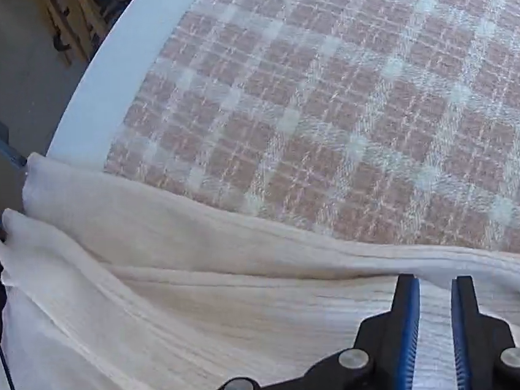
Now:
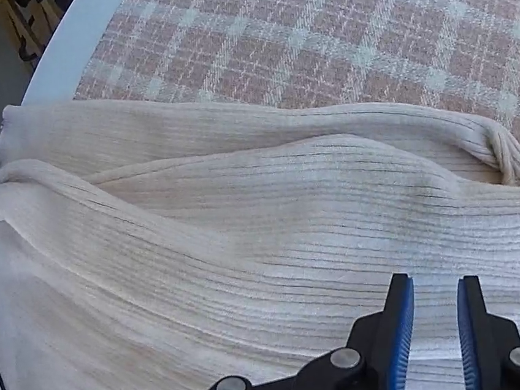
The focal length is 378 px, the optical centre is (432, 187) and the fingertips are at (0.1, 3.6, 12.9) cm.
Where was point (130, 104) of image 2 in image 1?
[168, 199]
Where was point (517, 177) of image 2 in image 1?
out of view
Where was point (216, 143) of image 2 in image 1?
[269, 266]
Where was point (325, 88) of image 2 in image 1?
[385, 212]
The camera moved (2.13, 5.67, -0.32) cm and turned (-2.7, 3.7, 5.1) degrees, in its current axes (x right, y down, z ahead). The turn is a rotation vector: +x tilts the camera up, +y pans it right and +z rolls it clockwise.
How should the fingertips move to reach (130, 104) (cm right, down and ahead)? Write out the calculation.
Match in image 1: (168, 199)
Lens distortion: too large to triangulate
Depth by eye: about 15.5 cm
Right of the camera: about -16.6 cm
Down from the camera: about -4.6 cm
Offset = (right, down, depth) - fingertips = (-16.6, -4.6, 15.5) - (0.1, 3.6, 12.9) = (-16.7, -8.2, 2.6) cm
Would closing now pinch that exact spot? no
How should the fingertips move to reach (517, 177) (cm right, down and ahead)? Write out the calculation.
Match in image 1: out of view, so can't triangulate
Depth by eye: about 17.4 cm
Right of the camera = (x - centre x) * depth / focal length = (517 - 432) * 17.4 / 378 = 3.9 cm
Down from the camera = (y - centre y) * depth / focal length = (177 - 187) * 17.4 / 378 = -0.5 cm
Offset = (right, down, depth) - fingertips = (3.9, -0.5, 17.4) - (0.1, 3.6, 12.9) = (3.8, -4.1, 4.5) cm
Would closing now pinch that exact spot? no
